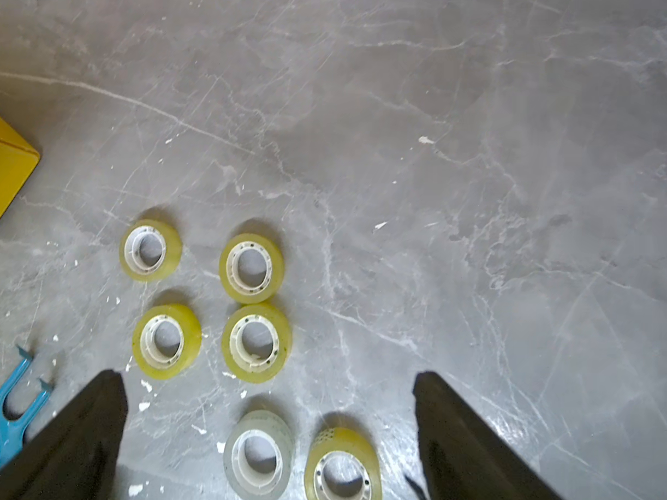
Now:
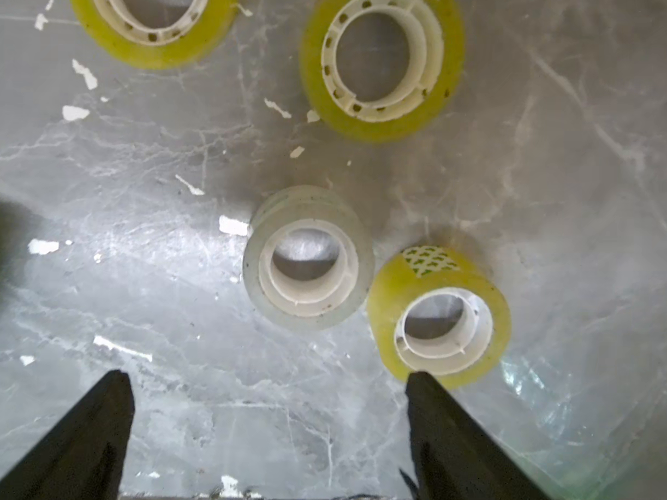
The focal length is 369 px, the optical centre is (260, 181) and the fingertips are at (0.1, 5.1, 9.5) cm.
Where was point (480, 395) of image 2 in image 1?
out of view
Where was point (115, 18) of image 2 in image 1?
[153, 361]
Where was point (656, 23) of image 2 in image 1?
[376, 280]
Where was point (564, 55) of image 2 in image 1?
[344, 307]
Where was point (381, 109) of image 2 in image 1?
[265, 363]
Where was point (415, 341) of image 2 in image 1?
[336, 497]
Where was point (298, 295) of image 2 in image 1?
[262, 481]
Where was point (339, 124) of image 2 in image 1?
[247, 377]
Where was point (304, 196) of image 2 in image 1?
[251, 418]
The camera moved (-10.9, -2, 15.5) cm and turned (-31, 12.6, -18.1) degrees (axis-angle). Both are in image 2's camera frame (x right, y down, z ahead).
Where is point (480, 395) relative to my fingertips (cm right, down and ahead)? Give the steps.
Same point in image 1: out of view, so can't triangulate
Estimated depth ≈ 16.4 cm
Right of the camera ≈ 9.7 cm
Down from the camera ≈ 8.9 cm
Offset = (right, down, depth) - fingertips = (9.7, 8.9, 16.4) - (0.1, 5.1, 9.5) = (9.6, 3.8, 6.9) cm
Between the fingers? no
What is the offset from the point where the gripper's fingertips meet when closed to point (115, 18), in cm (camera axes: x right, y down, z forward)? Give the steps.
Same point in image 1: (153, 361)
Lens distortion: small, but non-square pixels can throw off triangulation
Estimated depth ≈ 11.4 cm
Right of the camera ≈ -4.5 cm
Down from the camera ≈ -4.7 cm
Offset = (right, down, depth) - fingertips = (-4.5, -4.7, 11.4) - (0.1, 5.1, 9.5) = (-4.6, -9.8, 1.9) cm
Between the fingers? no
